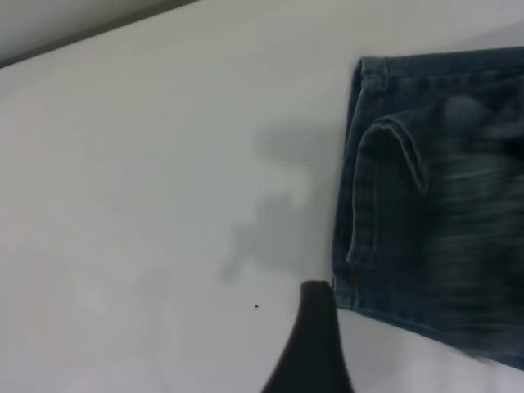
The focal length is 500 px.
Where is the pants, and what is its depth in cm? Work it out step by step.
Location: (433, 205)
Edge pixels: (427, 55), (427, 336)
Span in pixels = 336 − 55 = 281 px
Actual span ≈ 20.1 cm
Distance = focal length × actual span ÷ span in pixels = 500 × 20.1 ÷ 281 = 35.8 cm
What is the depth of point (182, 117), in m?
0.388
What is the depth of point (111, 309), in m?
0.381
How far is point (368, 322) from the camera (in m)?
0.358
